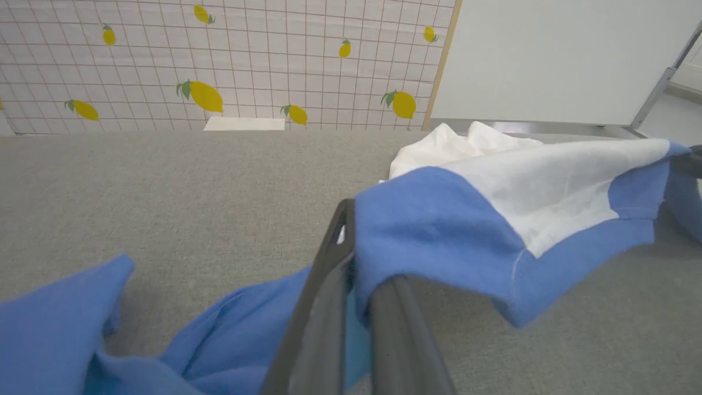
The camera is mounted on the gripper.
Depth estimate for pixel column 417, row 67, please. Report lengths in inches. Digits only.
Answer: 33.7
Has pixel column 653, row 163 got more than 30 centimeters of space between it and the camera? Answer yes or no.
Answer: no
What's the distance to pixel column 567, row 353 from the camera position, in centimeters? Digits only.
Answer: 19.5
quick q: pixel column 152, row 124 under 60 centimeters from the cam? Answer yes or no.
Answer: no
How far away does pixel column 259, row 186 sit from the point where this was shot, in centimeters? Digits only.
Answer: 29.2
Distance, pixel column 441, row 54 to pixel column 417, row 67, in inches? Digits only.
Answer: 3.1
